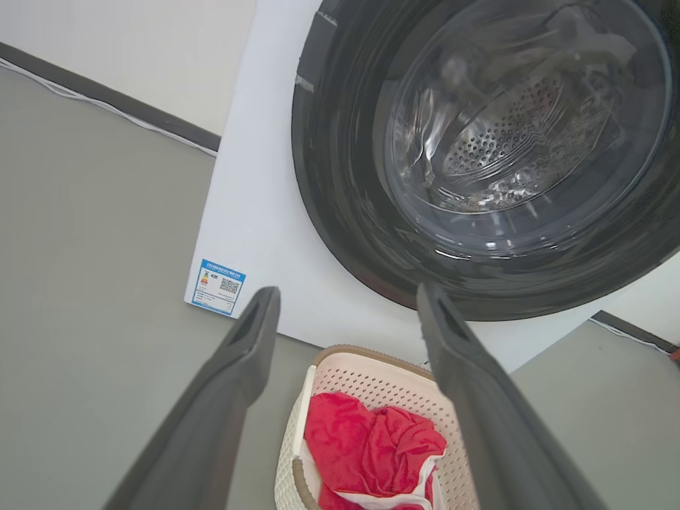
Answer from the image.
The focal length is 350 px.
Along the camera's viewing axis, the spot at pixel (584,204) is 18.8 in out.
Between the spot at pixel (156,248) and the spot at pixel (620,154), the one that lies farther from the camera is the spot at pixel (156,248).
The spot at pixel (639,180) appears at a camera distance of 16.8 in.
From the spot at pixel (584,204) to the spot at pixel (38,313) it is 32.5 in.
